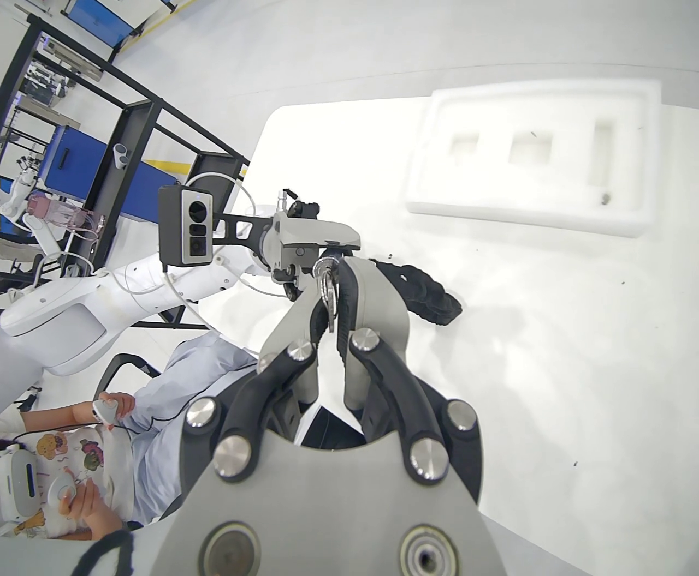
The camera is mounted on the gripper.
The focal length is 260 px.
The estimated depth of point x=180, y=100 from the camera is 7.9 ft.
The z-distance from the camera to point x=421, y=198 is 1.3 ft.
Between point x=319, y=97 and point x=98, y=29, the lens is nearest to point x=319, y=97.
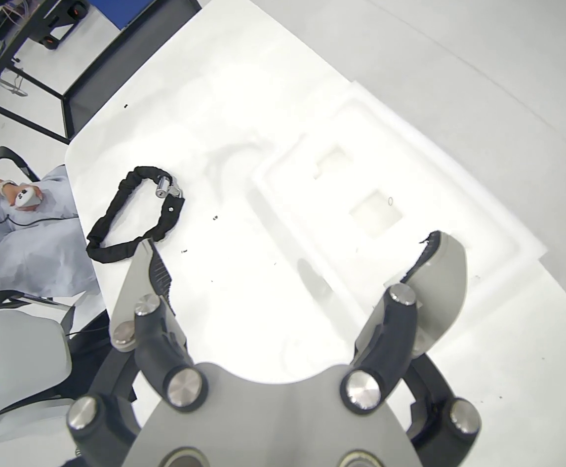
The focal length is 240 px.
The estimated depth of point x=486, y=344 from the camera is 0.8 ft.
The z-distance from the camera to point x=536, y=168 is 2.4 ft.
Between point x=193, y=291 and point x=204, y=374, the lens is nearest to point x=204, y=374.
